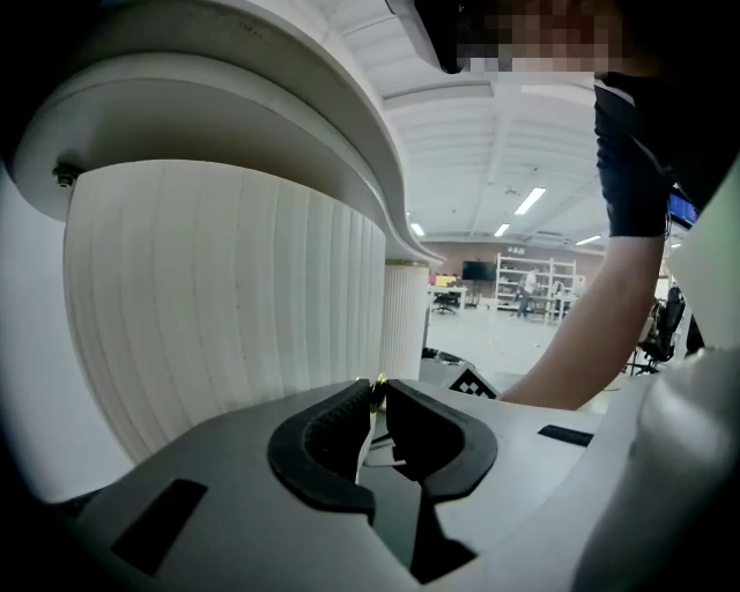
Prompt: quick q: the spot at column 444, row 179 under 1 meter from the cam?
Response: no

Prompt: Q: distance between the spot at column 453, row 147 and the spot at column 379, row 217?
Response: The actual distance between the spot at column 453, row 147 and the spot at column 379, row 217 is close to 2.89 meters.

Prompt: how far is it the spot at column 391, row 267 to the spot at column 391, row 177
Response: The distance separating the spot at column 391, row 267 and the spot at column 391, row 177 is roughly 0.60 meters.

Prompt: Tell me the distance between the spot at column 451, row 177 and the spot at column 444, row 179.
Response: The direct distance between the spot at column 451, row 177 and the spot at column 444, row 179 works out to 0.15 meters.

